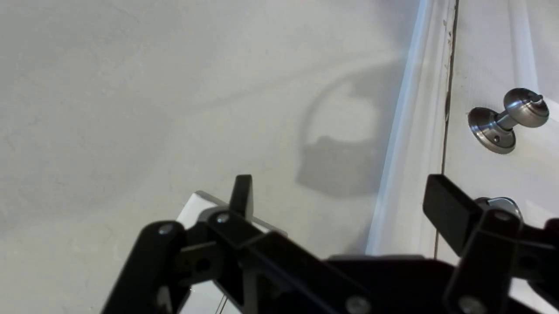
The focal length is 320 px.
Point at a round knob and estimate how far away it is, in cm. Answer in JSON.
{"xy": [526, 109], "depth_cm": 37.5}
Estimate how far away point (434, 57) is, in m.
0.440
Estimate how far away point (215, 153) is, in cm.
27.0
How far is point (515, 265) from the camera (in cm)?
8.8
